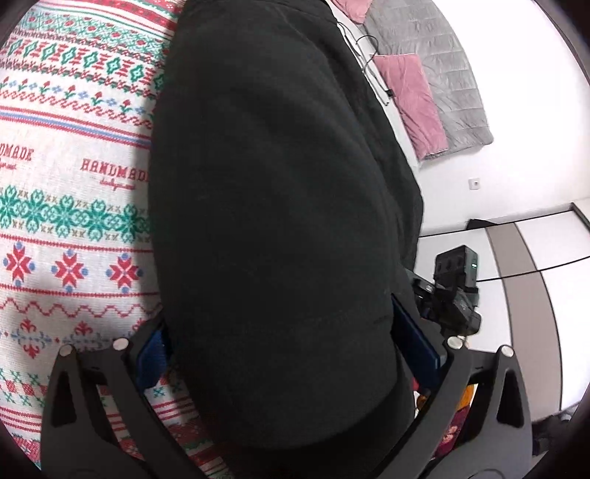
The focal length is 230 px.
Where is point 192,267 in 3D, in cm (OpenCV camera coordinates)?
(-3.0, 1.0, 6.6)

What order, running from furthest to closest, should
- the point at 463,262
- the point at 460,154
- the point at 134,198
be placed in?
the point at 460,154
the point at 463,262
the point at 134,198

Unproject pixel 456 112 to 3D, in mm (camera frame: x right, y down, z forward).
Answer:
(1169, -844, 1068)

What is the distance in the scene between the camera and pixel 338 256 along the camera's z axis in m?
0.071

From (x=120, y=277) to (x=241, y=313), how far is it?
0.196 feet

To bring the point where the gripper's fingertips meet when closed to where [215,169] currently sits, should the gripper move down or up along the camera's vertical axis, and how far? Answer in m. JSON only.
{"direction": "up", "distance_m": 0.055}

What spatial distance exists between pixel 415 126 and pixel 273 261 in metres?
1.388

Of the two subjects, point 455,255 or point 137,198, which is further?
point 455,255

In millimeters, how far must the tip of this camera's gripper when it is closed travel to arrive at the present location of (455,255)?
198

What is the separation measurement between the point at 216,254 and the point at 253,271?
0.012 meters

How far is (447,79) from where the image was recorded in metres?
0.973

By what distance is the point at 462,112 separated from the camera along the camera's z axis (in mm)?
1046

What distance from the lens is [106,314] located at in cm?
6.8

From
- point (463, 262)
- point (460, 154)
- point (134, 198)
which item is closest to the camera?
point (134, 198)

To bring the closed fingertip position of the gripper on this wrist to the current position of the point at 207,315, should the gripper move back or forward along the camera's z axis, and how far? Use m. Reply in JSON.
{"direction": "back", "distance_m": 0.065}

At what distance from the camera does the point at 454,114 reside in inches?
42.89

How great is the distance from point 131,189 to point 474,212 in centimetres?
207.0

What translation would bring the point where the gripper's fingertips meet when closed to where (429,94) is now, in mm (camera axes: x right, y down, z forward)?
(899, -915, 890)

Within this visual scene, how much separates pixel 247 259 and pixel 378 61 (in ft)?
4.490

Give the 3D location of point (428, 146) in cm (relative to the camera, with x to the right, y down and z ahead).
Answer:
(87.0, -54.1, 112.6)

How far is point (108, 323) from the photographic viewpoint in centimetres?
6.8

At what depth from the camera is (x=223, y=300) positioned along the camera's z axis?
65mm

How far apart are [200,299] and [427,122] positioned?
1517 millimetres

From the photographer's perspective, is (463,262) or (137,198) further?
(463,262)

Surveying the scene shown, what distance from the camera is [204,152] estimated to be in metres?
0.066

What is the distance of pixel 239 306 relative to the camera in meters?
0.065

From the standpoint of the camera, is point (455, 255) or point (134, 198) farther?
point (455, 255)
